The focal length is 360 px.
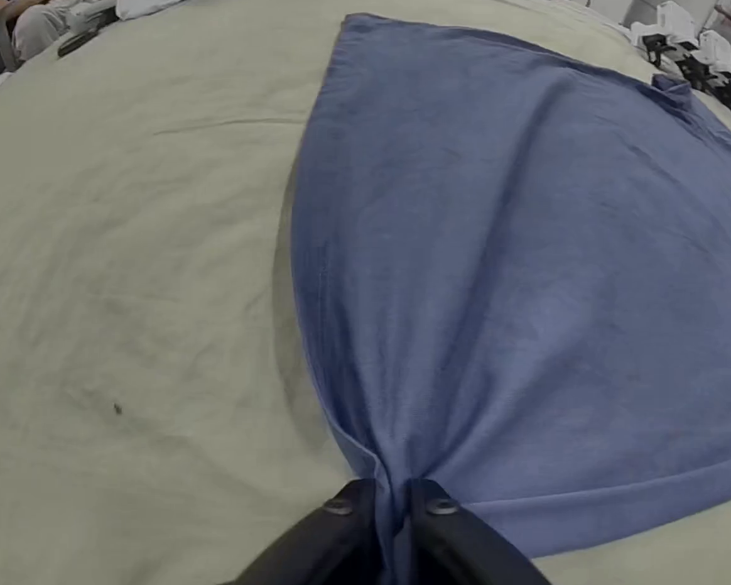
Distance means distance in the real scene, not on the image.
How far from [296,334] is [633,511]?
15.9cm

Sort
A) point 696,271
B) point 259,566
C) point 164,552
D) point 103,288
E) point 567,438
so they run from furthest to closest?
1. point 696,271
2. point 103,288
3. point 567,438
4. point 164,552
5. point 259,566

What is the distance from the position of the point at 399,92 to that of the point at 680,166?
290mm

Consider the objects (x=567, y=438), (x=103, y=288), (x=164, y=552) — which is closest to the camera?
(x=164, y=552)

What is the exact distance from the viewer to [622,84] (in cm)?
34.2

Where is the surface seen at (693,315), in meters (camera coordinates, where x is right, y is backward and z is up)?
(0.196, -0.153, -0.008)

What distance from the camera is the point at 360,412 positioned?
0.118 meters

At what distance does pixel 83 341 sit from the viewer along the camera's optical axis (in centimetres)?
13.0

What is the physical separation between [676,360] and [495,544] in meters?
0.152

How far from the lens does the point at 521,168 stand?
0.199 m

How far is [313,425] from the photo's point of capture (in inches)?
4.64

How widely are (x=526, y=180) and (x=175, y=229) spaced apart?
198mm

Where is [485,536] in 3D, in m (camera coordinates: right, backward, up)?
(0.027, -0.067, -0.057)

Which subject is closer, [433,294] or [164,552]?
[164,552]

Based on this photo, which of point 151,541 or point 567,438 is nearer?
point 151,541

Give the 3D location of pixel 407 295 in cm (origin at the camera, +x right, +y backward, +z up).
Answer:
(1.7, -14.3, -0.1)

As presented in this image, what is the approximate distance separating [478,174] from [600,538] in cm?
18.9

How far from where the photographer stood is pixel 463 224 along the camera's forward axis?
165mm

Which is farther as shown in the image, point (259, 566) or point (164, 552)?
point (164, 552)

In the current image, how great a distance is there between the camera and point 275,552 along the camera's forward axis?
6.3cm

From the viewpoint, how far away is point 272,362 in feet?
0.427

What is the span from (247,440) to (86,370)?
84 millimetres

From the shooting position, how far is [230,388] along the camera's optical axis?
0.407 feet
